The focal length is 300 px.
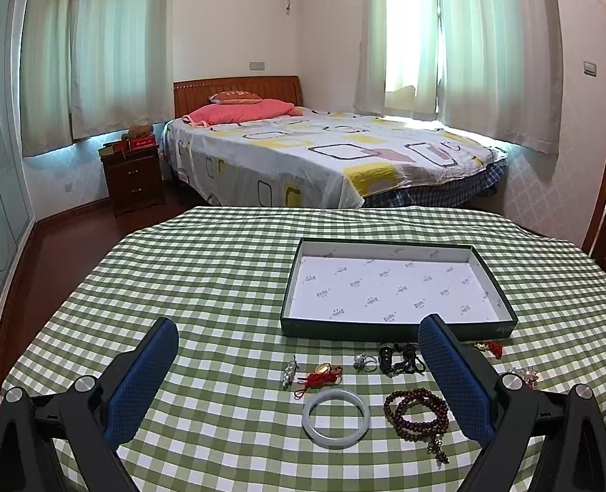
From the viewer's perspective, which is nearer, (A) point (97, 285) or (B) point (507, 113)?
(A) point (97, 285)

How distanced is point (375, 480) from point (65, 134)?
2.577 m

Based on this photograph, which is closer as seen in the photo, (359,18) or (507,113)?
(507,113)

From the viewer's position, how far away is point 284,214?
73.9cm

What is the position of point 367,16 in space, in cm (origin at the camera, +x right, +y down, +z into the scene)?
(52.4, -181.8, 180.5)

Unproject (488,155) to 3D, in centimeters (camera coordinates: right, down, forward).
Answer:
(107.2, -51.5, 141.6)

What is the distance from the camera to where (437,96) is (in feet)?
5.794

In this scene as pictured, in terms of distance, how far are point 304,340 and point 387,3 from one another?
8.022 ft

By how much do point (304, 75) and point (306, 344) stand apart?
3082 millimetres

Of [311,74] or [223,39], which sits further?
[311,74]

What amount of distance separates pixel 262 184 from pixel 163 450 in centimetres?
100.3

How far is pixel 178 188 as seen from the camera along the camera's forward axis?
2.393m

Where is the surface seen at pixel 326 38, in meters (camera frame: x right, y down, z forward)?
(0.231, -2.000, 2.367)

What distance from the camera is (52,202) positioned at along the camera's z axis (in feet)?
5.978

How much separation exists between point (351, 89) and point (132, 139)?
74.66 inches

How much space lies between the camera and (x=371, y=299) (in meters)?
0.438

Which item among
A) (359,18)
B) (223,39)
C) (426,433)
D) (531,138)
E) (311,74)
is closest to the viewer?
(426,433)

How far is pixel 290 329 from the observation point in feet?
1.197

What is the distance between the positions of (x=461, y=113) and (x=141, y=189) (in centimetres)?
236.4

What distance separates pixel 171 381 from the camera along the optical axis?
303 millimetres

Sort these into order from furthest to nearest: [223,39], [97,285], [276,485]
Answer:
[223,39], [97,285], [276,485]

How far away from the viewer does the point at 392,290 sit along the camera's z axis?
45.6 cm

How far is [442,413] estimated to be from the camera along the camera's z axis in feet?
0.847
